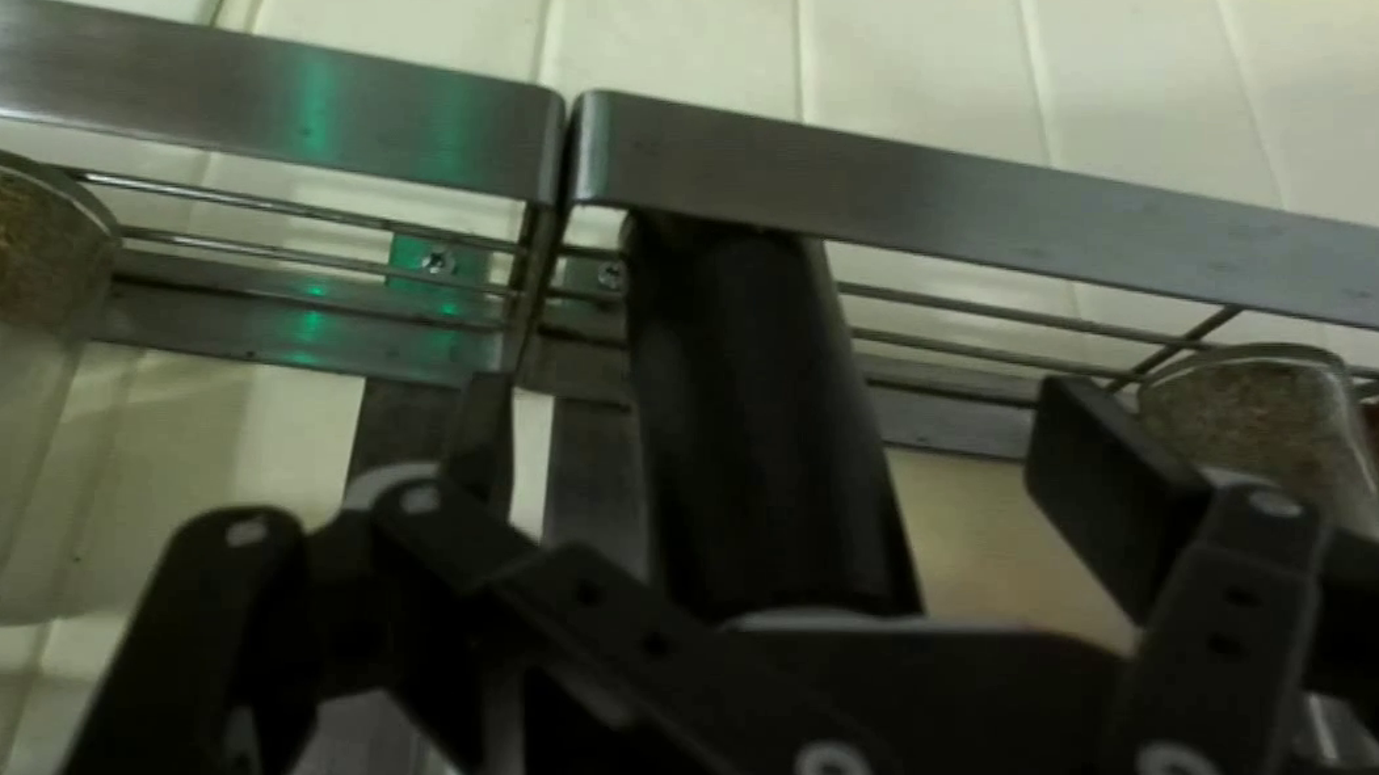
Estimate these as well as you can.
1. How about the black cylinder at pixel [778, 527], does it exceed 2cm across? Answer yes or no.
yes
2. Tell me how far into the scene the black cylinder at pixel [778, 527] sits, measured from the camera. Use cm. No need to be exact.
13cm
